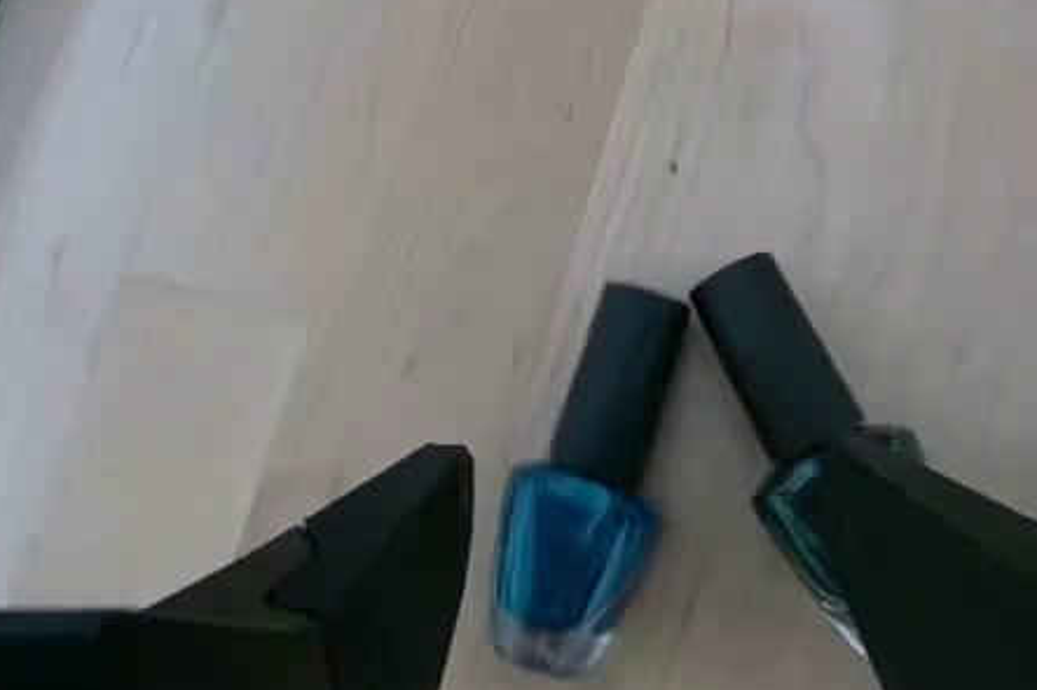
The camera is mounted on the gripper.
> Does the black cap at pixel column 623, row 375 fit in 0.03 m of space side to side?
Yes
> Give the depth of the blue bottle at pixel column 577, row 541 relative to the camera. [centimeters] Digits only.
11.6
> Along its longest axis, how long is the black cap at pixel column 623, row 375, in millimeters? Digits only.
31
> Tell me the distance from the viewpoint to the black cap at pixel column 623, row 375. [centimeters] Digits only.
11.9
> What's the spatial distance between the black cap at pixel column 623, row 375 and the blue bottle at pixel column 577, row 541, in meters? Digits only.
0.026
